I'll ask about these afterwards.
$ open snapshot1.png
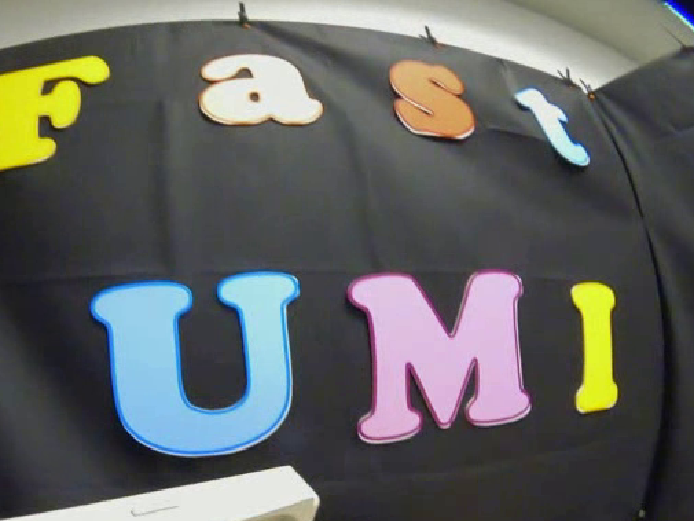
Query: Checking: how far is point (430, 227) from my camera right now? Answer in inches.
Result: 32.4
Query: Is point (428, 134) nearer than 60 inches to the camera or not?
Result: Yes
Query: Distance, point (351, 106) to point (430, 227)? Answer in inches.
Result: 12.7
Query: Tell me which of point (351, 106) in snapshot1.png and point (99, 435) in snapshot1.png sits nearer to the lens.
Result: point (99, 435) in snapshot1.png
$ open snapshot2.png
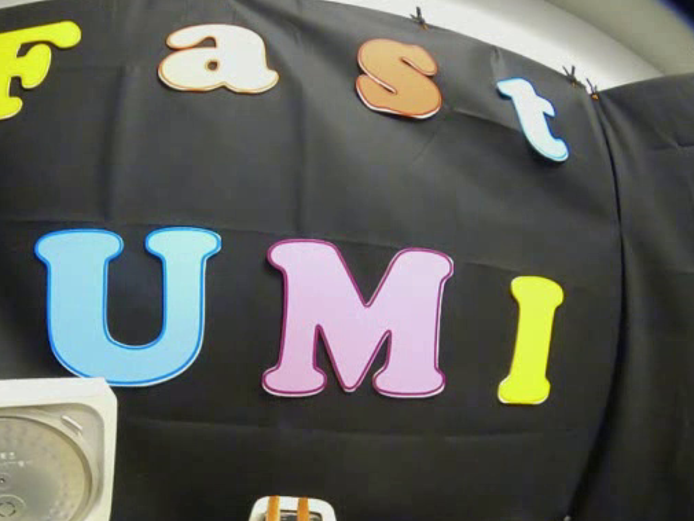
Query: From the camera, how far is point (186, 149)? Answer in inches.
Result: 30.2
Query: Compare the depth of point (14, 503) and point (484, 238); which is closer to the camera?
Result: point (14, 503)
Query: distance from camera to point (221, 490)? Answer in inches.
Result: 26.2
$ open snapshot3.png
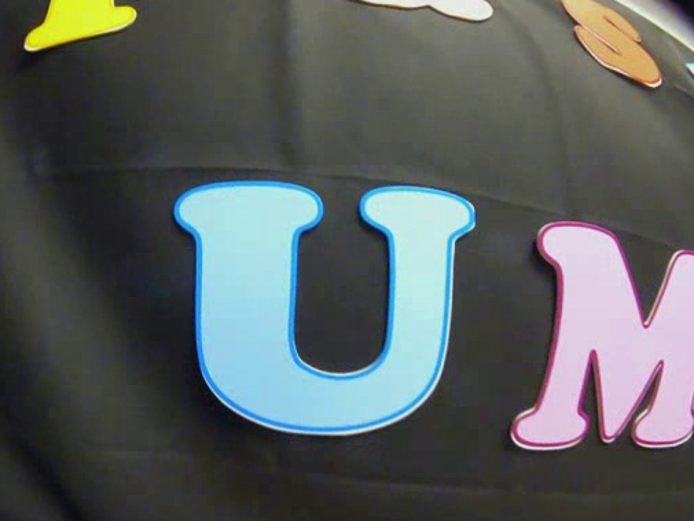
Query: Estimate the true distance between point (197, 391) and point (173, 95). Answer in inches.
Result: 16.6
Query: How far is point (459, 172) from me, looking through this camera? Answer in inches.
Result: 20.1
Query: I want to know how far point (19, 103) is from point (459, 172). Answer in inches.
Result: 23.5
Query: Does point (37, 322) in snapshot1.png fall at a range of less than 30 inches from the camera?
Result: Yes
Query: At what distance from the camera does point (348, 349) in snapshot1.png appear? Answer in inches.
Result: 27.6
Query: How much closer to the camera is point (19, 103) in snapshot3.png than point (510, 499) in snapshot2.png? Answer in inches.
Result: 13.2
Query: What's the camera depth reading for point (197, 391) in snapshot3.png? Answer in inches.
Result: 18.0
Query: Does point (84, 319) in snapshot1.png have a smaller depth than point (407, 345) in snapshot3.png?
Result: No
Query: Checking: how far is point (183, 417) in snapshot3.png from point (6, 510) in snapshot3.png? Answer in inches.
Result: 13.6
